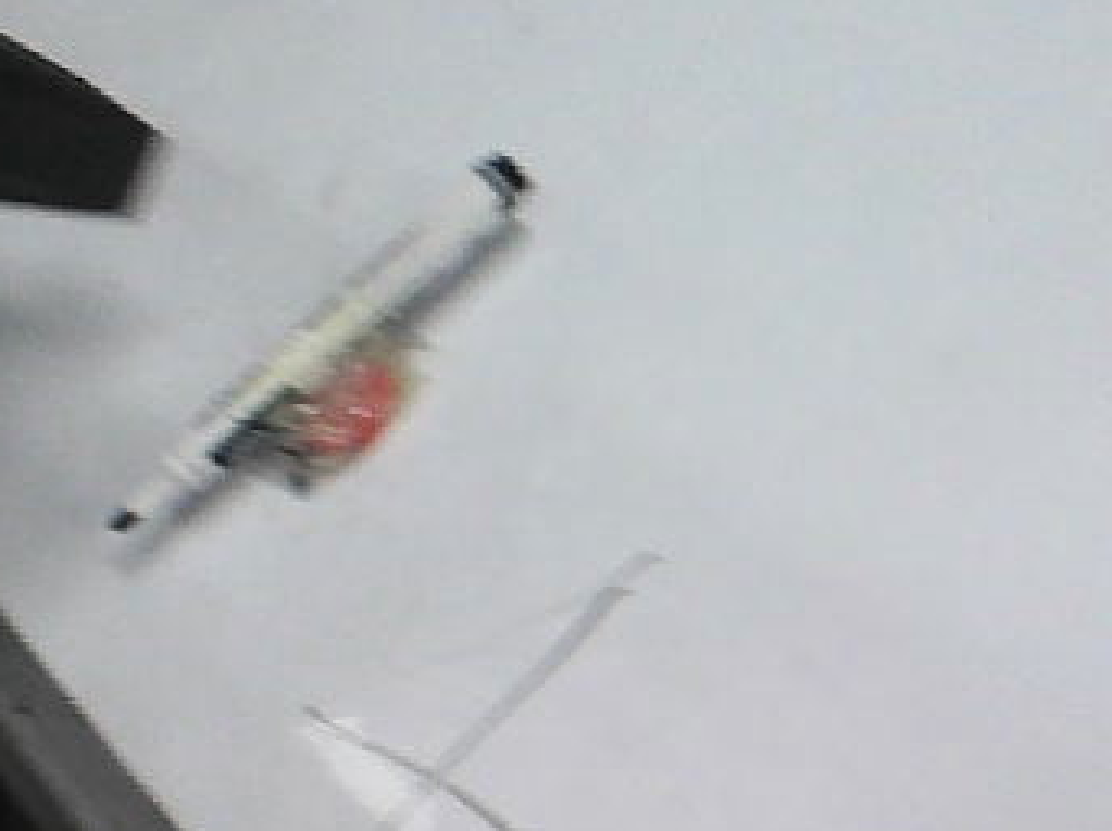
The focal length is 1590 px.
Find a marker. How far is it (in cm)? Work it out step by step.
Pixel: (428, 259)
Endpoints: (117, 530), (522, 176)
Size in pixels = √((522 - 117)² + (530 - 176)²) = 538 px
True size ≈ 14.7 cm
Depth = focal length · true size / size in pixels = 1590 · 14.7 / 538 = 43.4 cm
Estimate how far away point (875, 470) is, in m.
0.369
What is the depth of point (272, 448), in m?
0.430
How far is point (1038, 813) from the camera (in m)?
0.329
